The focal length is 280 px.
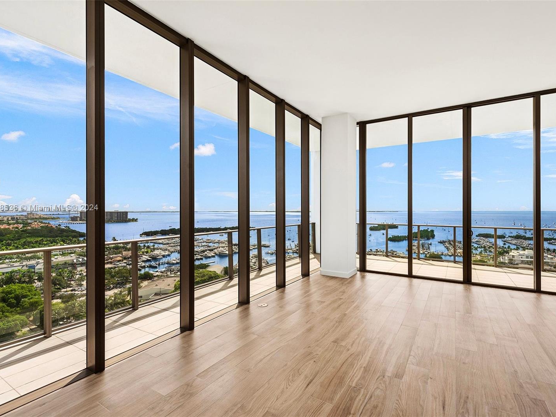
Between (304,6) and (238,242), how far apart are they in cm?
255

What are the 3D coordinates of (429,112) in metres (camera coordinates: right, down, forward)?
(2.69, -1.70, 4.94)

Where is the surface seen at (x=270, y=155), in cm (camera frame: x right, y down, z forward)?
(-13, -96, 509)

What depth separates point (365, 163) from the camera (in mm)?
5608

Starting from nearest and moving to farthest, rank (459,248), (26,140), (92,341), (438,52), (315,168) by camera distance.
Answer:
(92,341) → (26,140) → (438,52) → (459,248) → (315,168)

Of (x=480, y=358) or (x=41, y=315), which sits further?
(x=41, y=315)

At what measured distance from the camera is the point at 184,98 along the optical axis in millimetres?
2901

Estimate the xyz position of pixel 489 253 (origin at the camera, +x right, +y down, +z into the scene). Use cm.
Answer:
(360, 75, 471)

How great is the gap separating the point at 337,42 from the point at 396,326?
304cm

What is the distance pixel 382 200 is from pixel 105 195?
15.4 ft

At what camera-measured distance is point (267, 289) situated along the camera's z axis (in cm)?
448

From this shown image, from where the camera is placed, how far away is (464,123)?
4688mm

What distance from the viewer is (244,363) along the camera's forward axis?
226 cm

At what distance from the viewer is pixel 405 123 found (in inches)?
208

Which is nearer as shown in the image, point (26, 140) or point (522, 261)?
point (26, 140)

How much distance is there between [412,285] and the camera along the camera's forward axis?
4.59 metres

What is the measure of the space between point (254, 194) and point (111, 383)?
9.31 feet

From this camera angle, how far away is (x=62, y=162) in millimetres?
2731

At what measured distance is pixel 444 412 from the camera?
1.68 metres

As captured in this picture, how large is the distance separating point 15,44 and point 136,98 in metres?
1.36

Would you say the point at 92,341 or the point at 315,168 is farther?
the point at 315,168

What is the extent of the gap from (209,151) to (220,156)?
227mm

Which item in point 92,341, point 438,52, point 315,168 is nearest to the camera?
point 92,341
